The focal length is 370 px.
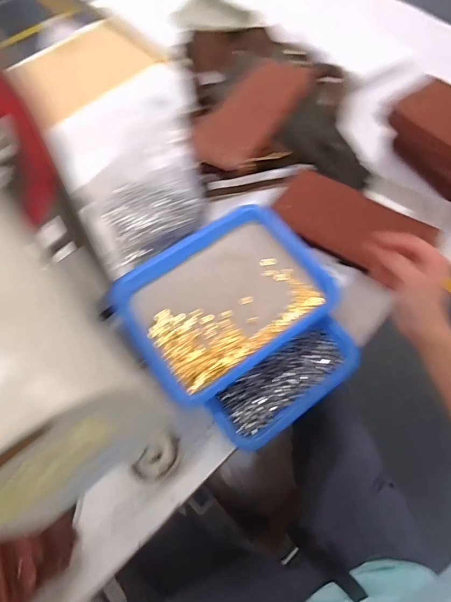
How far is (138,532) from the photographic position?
47.3cm

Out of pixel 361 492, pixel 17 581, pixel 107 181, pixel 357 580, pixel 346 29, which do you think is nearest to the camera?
pixel 17 581

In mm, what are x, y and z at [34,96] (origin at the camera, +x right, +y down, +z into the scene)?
(-425, -455, 823)

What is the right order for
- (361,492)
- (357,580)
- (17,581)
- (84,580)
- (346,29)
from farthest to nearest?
(346,29), (361,492), (357,580), (84,580), (17,581)

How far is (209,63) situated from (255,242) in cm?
45.5

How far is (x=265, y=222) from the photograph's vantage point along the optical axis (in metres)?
0.582

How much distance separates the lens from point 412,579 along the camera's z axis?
482 mm

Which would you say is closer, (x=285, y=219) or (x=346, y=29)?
(x=285, y=219)

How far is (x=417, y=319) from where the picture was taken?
45.6 cm

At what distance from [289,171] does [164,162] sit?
217 millimetres

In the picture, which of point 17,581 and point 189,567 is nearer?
point 17,581

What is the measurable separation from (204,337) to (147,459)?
0.176 m

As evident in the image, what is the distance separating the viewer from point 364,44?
1.018 meters

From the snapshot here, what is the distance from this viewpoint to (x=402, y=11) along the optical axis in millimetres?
884

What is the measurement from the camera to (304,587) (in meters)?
0.582

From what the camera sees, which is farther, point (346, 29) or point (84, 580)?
point (346, 29)

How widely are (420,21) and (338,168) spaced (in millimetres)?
537

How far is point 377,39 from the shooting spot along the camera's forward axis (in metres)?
0.979

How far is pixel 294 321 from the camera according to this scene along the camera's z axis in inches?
21.15

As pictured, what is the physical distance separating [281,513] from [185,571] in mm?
309

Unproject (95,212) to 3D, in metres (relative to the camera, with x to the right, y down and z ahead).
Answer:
(-0.237, -0.160, 0.674)

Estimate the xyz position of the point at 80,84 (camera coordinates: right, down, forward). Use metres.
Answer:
(-0.341, -0.509, 0.869)

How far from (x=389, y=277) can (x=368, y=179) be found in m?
0.250
